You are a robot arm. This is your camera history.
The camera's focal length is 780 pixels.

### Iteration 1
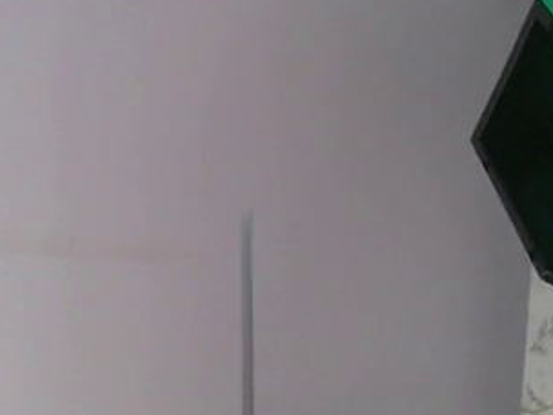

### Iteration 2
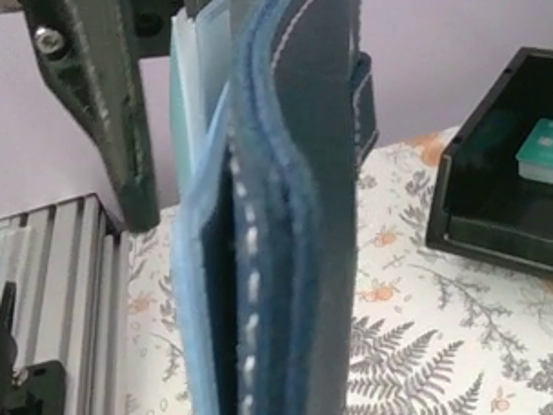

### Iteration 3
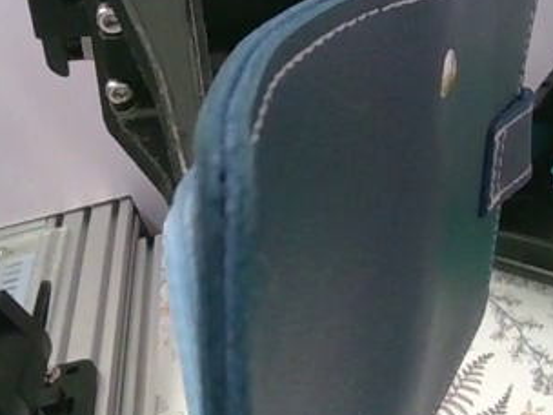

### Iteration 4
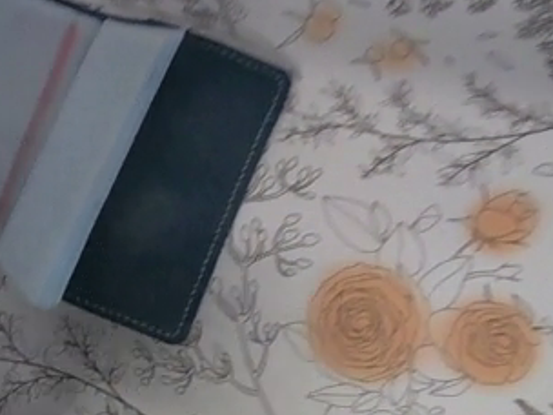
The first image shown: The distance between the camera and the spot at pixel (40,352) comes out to 60.3 cm.
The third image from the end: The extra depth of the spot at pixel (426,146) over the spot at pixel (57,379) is 11.6 cm.
